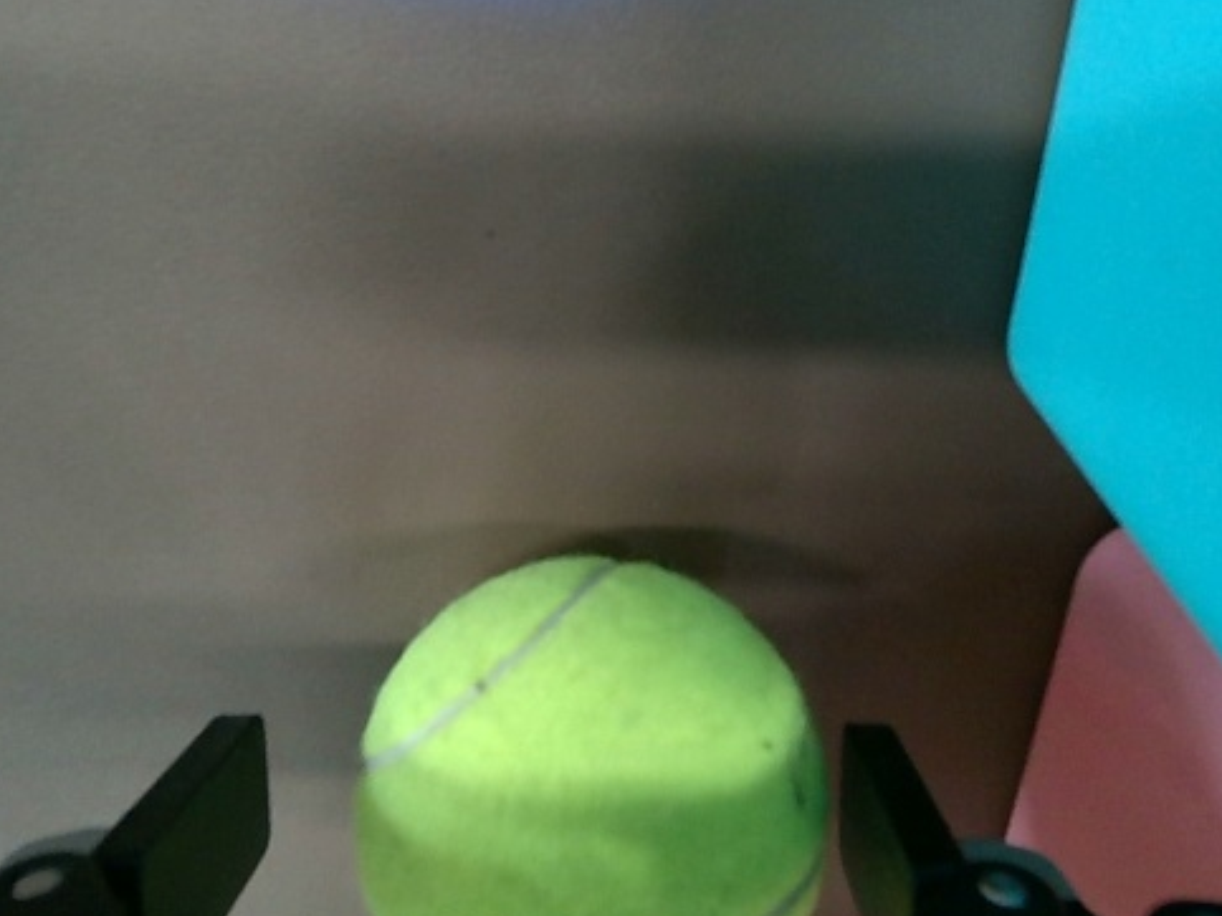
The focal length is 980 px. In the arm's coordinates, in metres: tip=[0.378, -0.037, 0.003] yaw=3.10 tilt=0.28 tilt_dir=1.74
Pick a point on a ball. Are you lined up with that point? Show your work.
Ball: pixel (598, 793)
Where the gripper would land: (561, 719)
Error right in the image ≈ 0.005 m
Error up in the image ≈ 0.026 m, ignoring height (the point only appears below the landing spot because of the viewpoint)
Image right, in the arm's axes = (cos(yaw), sin(yaw)) = (cos(3.10), sin(3.10)) = (-0.999, 0.042)
Image up, in the arm's axes = (-sin(yaw), cos(yaw)) = (-0.042, -0.999)
Move = error right × image right + error up × image up = 0.005 × (-0.999, 0.042) + 0.026 × (-0.042, -0.999) = (-0.006, -0.026) m
New position = tip + move = (0.378, -0.037) + (-0.006, -0.026) = (0.372, -0.063) m
Distance to move = √((-0.006)² + (-0.026)²) = 0.027 m
Lined up (within 0.02 m)? 0.027 ≥ 0.02, so no
